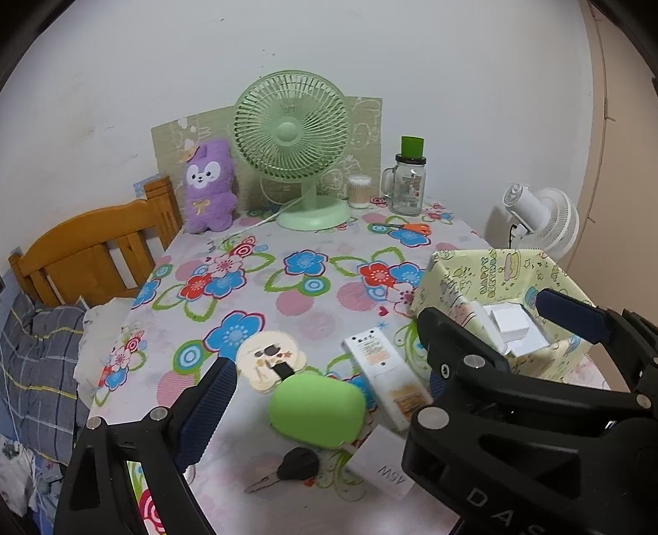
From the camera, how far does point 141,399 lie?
21.9cm

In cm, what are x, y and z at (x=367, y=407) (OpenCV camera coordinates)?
(3.8, 13.6, 22.5)

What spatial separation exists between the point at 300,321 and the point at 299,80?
38.1 cm

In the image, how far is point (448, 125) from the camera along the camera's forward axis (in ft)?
2.02

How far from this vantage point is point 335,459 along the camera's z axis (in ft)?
0.60

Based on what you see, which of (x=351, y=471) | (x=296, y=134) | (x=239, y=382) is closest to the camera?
(x=351, y=471)

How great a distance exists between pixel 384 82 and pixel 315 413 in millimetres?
711

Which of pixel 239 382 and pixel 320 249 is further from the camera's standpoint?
pixel 320 249

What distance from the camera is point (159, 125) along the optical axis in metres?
0.49

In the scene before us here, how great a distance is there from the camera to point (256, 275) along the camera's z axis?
41.4cm

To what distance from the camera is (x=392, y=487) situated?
138 mm

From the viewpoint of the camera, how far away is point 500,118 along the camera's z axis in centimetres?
60.3

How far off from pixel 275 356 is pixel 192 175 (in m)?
0.48

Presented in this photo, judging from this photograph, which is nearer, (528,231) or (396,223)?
(396,223)

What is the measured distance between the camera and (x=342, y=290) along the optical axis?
376mm

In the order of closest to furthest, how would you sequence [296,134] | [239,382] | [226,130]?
1. [239,382]
2. [296,134]
3. [226,130]

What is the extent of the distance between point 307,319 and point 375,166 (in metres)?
0.50

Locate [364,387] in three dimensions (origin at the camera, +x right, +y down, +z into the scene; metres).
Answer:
(0.037, 0.122, 0.245)

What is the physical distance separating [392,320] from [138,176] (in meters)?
0.72

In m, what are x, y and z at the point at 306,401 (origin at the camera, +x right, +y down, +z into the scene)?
(-0.022, 0.128, 0.226)

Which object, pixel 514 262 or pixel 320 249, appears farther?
pixel 320 249

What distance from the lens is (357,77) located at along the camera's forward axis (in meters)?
0.52

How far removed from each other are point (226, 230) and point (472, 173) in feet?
2.44
